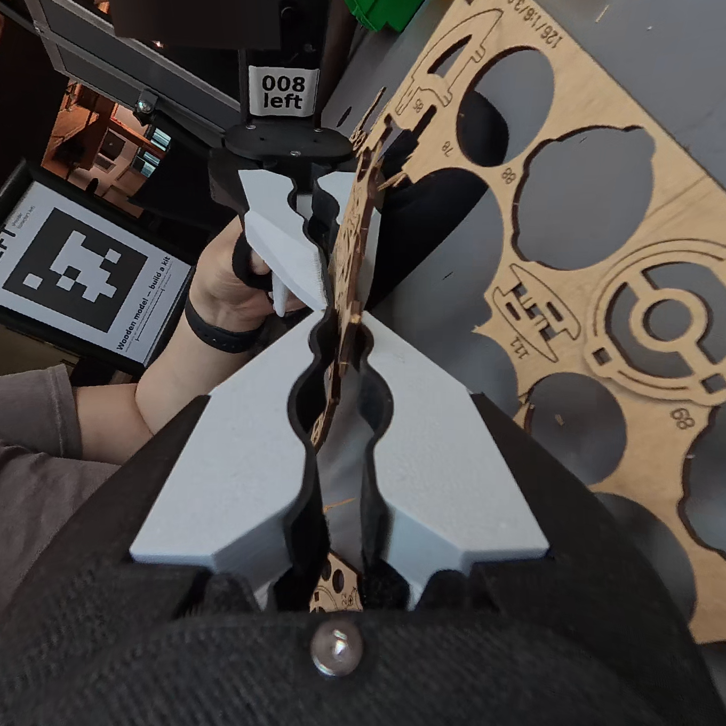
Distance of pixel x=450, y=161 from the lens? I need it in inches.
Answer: 4.7in
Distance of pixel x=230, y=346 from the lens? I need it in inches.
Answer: 13.4in
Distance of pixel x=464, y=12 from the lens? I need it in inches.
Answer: 4.5in
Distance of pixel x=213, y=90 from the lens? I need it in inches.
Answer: 21.5in
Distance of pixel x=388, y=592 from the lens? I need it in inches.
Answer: 5.9in
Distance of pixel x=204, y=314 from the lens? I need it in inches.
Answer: 12.7in
